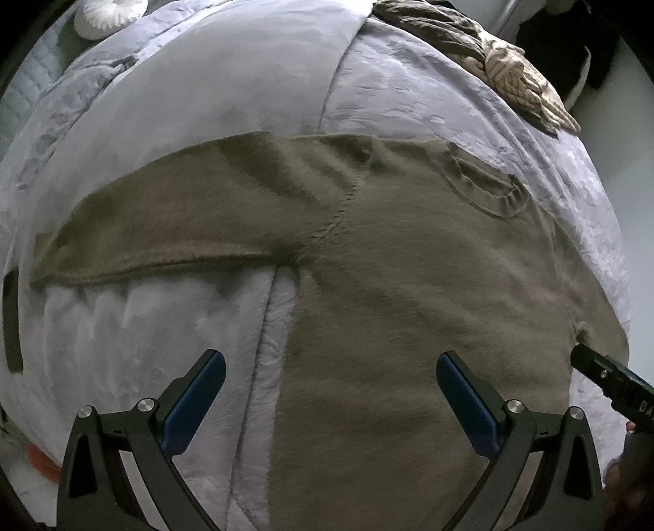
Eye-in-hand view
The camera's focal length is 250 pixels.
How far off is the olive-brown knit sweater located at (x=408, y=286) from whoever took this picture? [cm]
around 23.1 cm
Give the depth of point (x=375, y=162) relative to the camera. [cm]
around 26.7 cm
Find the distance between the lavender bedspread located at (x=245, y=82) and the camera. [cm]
around 25.0 cm
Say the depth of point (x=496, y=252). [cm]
around 25.6 cm
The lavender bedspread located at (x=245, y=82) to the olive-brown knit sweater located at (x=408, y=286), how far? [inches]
around 13.0 in
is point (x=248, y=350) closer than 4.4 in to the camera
no
